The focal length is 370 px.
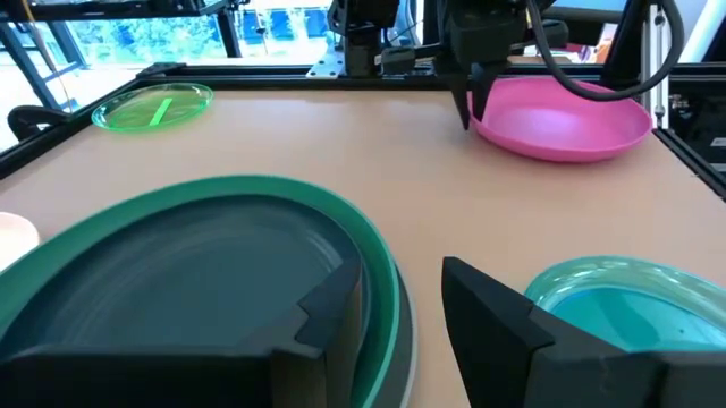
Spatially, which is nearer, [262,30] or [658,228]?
[658,228]

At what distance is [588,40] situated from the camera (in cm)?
68.3

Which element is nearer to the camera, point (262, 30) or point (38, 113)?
point (38, 113)

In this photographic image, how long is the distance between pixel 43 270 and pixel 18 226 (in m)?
0.120

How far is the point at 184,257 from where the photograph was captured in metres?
0.265

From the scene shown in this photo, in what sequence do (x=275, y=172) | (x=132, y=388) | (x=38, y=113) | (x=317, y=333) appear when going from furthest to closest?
(x=38, y=113) → (x=275, y=172) → (x=317, y=333) → (x=132, y=388)

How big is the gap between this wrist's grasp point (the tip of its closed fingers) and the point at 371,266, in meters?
0.128

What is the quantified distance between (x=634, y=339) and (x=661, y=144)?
281 mm

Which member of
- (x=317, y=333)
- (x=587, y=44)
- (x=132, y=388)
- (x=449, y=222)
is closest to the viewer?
(x=132, y=388)

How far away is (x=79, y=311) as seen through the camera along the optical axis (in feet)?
0.747

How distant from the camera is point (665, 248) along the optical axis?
27.8 centimetres

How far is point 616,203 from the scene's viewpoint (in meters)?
0.323

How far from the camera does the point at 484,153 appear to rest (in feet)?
1.303

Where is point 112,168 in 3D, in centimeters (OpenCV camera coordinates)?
(-28.3, -4.4, 40.6)

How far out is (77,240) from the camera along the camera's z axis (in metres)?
0.251

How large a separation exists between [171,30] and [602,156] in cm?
325.6

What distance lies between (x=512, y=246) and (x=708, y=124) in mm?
457

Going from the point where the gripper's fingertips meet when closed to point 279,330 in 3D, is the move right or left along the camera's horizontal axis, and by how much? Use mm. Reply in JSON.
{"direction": "left", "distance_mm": 25}

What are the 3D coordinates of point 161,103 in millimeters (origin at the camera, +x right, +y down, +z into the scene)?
(-303, -154, 540)

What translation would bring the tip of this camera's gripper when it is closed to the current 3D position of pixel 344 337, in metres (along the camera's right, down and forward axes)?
(-0.014, 0.006, -0.039)

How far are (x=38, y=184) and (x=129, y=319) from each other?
27.4 centimetres

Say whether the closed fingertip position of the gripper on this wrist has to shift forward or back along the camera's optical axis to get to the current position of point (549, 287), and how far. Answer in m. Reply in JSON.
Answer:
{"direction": "forward", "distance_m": 0.130}

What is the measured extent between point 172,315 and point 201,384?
0.227 metres

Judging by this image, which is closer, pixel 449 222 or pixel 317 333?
pixel 317 333

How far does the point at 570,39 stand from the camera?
0.689 metres

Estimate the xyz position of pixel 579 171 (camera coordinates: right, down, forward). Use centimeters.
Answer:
(21.2, -3.6, 36.3)

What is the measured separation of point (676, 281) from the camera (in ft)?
0.780
